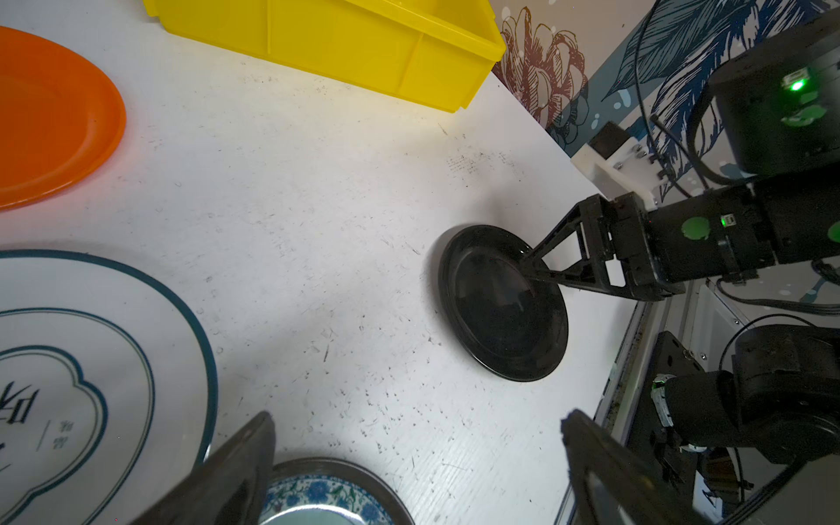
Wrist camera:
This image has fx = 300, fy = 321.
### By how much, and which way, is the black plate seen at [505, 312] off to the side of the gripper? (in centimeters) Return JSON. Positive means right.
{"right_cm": 8.9}

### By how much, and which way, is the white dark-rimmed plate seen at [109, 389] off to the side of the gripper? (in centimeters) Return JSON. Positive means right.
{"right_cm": -16.9}

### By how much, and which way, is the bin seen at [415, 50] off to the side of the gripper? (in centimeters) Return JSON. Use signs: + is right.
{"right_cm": -0.2}

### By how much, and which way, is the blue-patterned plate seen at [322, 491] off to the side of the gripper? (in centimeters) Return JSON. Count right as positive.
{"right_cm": -5.7}

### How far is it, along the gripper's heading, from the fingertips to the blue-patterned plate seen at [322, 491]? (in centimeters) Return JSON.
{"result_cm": 3.6}

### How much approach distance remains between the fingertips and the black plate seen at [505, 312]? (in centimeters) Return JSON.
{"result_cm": 18.1}

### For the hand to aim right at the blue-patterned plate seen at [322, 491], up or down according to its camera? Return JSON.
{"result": "down"}

